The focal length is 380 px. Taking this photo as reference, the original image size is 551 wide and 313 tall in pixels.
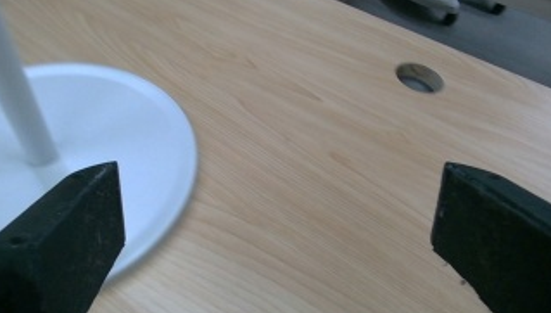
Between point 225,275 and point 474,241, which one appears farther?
point 225,275

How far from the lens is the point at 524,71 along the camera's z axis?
1.585m

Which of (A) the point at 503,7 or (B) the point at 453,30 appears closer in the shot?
(B) the point at 453,30

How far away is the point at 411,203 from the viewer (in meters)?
0.285

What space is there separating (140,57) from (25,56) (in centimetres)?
10.2

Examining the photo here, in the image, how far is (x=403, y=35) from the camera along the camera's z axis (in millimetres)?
448

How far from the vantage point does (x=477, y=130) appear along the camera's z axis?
35.3 cm

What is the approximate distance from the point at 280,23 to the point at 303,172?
8.33 inches

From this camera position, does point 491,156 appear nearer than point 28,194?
No

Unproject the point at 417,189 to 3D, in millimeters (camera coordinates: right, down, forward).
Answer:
(107, 25, 295)

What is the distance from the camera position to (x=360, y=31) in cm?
43.7

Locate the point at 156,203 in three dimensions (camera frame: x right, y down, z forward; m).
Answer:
(-0.077, 0.030, 0.237)

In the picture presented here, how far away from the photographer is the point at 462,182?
0.297 ft

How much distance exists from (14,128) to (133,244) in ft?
0.332

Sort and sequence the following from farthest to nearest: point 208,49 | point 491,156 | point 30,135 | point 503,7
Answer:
point 503,7 → point 208,49 → point 491,156 → point 30,135

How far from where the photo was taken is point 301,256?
0.792ft

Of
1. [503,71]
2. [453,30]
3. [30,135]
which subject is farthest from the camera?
[453,30]

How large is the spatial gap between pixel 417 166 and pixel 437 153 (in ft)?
0.094

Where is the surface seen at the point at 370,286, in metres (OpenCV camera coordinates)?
(0.058, 0.080, 0.236)

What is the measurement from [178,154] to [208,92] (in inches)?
3.28

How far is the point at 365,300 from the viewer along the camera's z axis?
23.0cm

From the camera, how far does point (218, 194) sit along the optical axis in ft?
0.856

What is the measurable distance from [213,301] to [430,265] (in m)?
0.143
